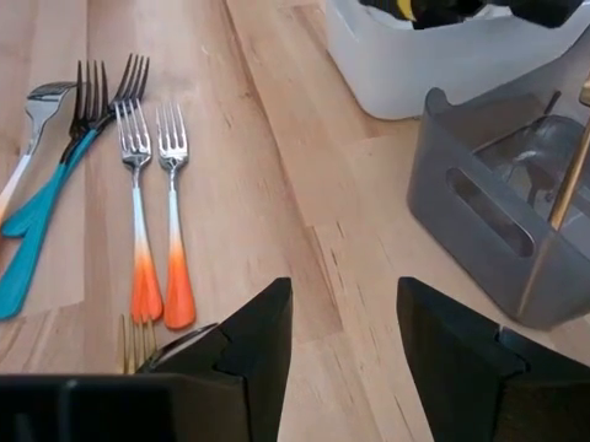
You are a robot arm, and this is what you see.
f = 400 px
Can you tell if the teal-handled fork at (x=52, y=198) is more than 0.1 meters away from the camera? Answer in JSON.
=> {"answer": true}
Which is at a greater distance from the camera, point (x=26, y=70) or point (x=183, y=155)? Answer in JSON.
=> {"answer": "point (x=26, y=70)"}
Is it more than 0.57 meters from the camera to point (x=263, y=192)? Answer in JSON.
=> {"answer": false}
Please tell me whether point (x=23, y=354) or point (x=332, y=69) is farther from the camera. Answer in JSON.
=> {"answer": "point (x=332, y=69)"}
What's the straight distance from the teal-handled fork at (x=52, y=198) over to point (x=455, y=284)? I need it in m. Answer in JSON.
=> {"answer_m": 0.267}
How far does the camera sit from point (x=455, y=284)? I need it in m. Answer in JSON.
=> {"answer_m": 0.240}
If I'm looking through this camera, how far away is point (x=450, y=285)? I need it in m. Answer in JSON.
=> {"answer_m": 0.239}
